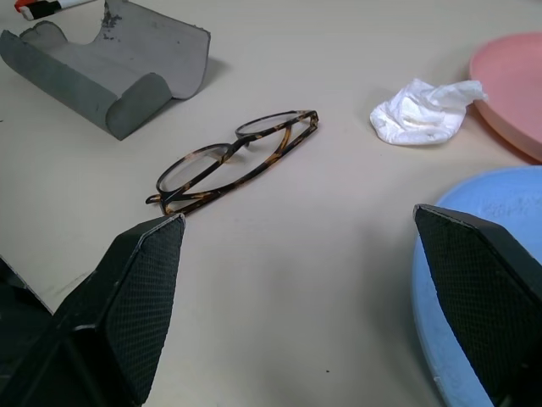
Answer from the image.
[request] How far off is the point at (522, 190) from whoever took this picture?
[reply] about 7.6 inches
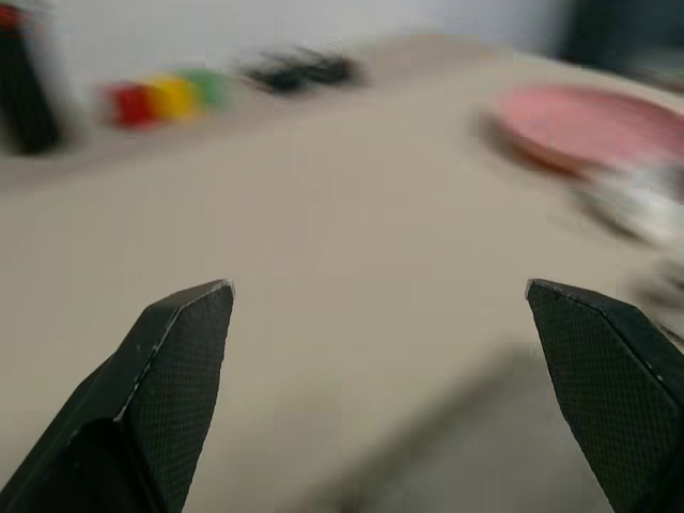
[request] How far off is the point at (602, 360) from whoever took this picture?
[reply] about 2.9 inches
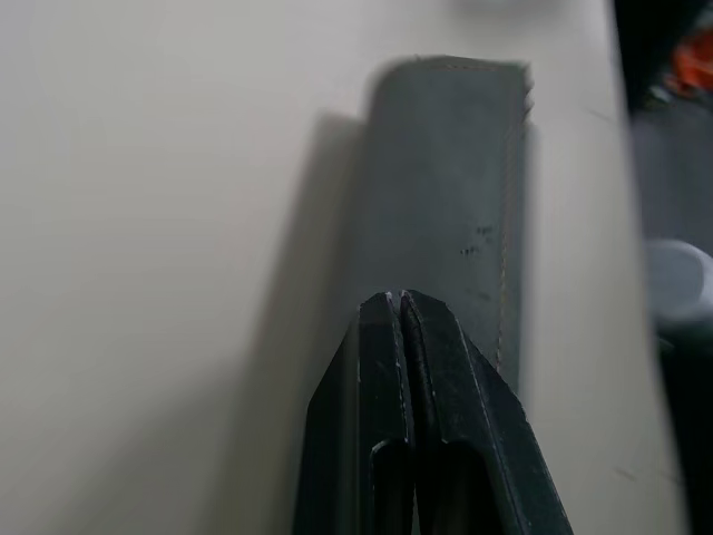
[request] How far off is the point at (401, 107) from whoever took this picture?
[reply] about 5.2 inches
